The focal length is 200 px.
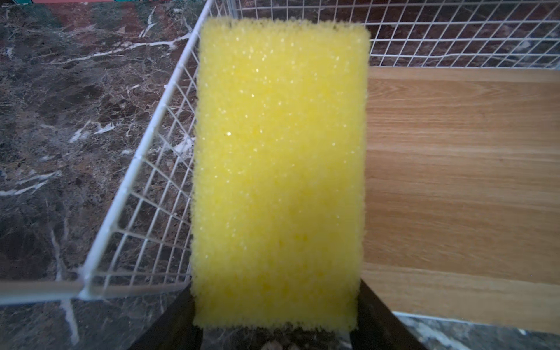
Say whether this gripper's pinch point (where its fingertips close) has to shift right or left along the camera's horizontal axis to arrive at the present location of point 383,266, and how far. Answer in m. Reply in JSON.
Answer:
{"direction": "right", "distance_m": 0.066}

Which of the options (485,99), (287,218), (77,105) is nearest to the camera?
(287,218)

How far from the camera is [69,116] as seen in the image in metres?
0.210

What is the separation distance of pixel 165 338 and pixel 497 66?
1.010 ft

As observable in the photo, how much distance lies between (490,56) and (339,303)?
0.845 feet

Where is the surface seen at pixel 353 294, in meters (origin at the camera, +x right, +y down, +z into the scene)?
(0.028, 0.041, 0.068)

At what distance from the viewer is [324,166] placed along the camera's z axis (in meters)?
0.067

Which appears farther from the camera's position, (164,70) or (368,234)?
(164,70)

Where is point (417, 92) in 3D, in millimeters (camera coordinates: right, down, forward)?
(129, -65, 177)

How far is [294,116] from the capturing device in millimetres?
68

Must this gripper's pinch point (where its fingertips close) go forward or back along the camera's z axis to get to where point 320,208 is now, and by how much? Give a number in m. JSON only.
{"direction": "back", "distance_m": 0.029}

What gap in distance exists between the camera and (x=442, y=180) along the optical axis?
0.140 m

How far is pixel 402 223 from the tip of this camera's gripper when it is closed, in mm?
92

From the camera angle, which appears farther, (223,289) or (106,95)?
(106,95)

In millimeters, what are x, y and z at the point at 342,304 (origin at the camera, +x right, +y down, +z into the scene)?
(23, 44, 68)

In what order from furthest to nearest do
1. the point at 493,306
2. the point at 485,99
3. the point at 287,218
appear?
the point at 485,99 > the point at 493,306 > the point at 287,218

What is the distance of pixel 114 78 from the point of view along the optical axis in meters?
0.232

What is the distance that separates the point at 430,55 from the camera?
0.190 metres

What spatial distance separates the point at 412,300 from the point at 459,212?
0.211 feet

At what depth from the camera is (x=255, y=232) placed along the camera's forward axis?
0.066 meters

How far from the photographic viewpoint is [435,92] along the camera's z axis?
175mm

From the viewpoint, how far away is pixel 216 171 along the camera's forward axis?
6.6 centimetres

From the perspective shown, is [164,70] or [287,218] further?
[164,70]

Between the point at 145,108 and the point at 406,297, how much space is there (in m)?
0.266

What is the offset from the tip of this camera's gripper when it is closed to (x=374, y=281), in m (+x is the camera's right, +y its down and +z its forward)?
(0.059, 0.012, 0.022)

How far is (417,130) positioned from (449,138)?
2.3 cm

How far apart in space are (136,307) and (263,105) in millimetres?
152
